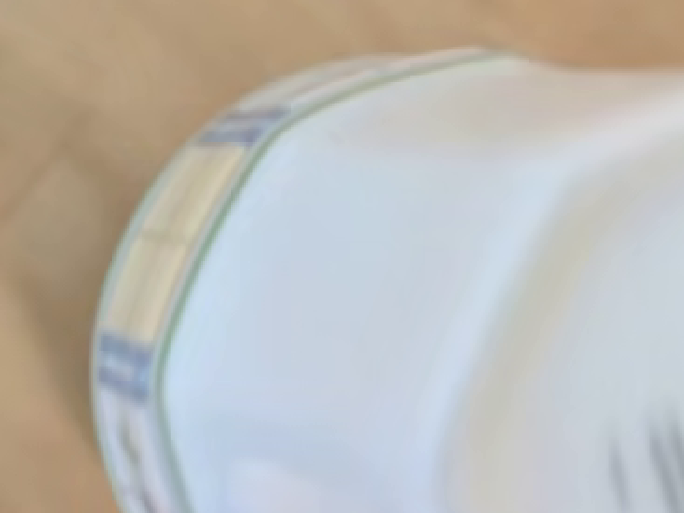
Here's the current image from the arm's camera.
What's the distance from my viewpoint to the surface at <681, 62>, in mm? 188 mm
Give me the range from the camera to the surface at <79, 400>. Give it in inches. 6.0 in
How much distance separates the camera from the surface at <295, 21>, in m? 0.165 m
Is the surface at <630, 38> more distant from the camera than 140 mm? yes
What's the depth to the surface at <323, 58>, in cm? 16.6 cm
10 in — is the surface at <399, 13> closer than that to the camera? yes
